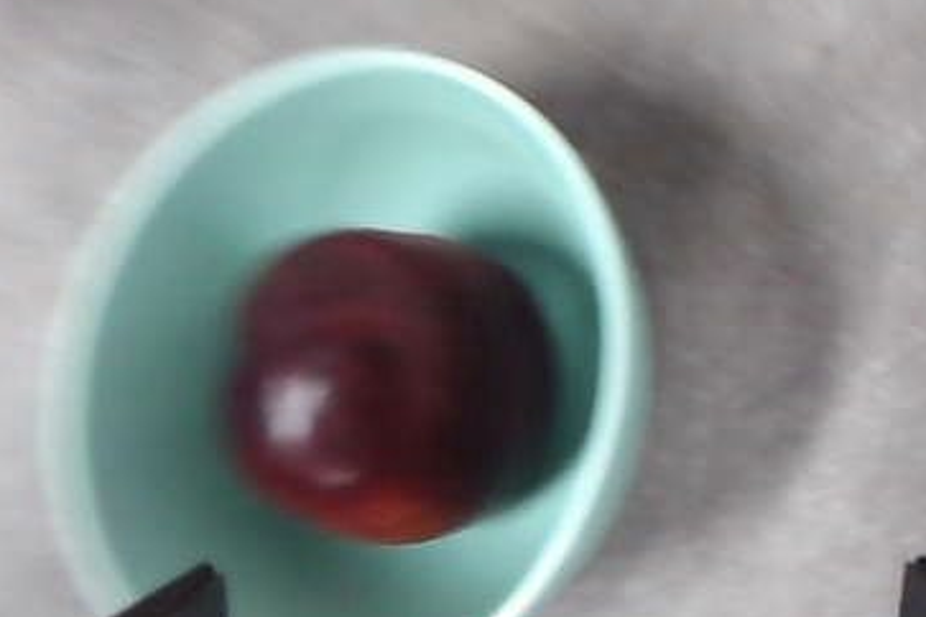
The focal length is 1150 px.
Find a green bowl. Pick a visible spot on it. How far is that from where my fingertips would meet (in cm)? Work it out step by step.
Where the fingertips would meet: pixel (573, 598), depth ≈ 12.3 cm
Green bowl: pixel (325, 141), depth ≈ 24.3 cm
Forward = object depth − fingertip depth = 24.3 − 12.3 = 12.0 cm
Right of the fingertips ≈ -5.1 cm
Down from the fingertips ≈ -6.8 cm
Straight-line distance = √(forward² + right² + down²) = √(12.0² + (-5.1)² + (-6.8)²) = 14.7 cm
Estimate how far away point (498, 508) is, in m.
0.236
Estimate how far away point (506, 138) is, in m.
0.224
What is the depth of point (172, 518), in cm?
23.8
